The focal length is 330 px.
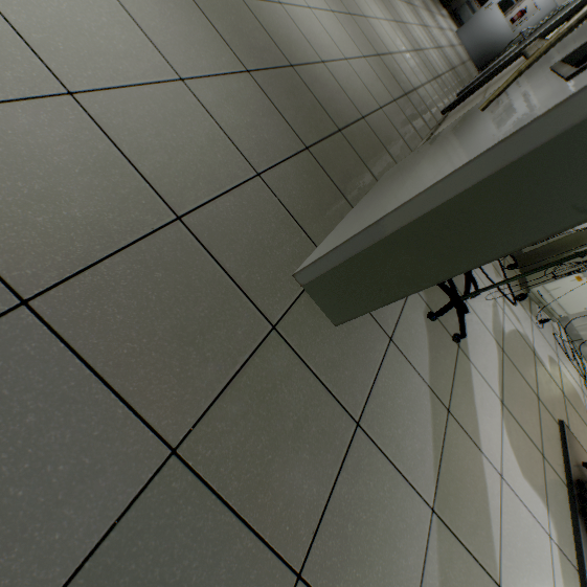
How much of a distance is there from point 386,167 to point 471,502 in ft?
6.83

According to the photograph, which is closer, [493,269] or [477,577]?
[477,577]

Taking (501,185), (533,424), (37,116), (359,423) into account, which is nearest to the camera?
(501,185)

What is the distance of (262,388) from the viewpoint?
3.59 ft

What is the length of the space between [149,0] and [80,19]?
0.44m

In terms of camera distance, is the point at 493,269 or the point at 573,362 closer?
the point at 493,269

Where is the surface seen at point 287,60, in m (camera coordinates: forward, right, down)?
(2.07, -0.04, -1.49)

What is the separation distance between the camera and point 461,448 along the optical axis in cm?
169

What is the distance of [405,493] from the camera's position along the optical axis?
1329mm

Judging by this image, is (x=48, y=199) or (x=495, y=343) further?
(x=495, y=343)

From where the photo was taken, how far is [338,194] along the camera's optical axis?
1.85m

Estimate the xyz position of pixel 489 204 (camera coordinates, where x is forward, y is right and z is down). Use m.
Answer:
(0.89, 0.53, -0.24)

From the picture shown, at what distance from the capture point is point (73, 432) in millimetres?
757

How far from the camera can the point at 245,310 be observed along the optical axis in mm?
1165

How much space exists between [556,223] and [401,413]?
98 cm

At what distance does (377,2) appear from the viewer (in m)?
4.46

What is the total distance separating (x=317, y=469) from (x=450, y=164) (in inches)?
40.9

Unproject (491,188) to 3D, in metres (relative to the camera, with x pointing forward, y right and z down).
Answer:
(0.87, 0.52, -0.28)

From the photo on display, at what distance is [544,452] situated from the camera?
2.30m

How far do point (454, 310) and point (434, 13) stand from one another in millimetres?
10186

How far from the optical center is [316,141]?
1.92m

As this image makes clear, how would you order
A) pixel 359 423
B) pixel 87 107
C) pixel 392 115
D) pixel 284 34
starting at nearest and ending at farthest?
pixel 87 107
pixel 359 423
pixel 284 34
pixel 392 115

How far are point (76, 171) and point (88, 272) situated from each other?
1.06 ft
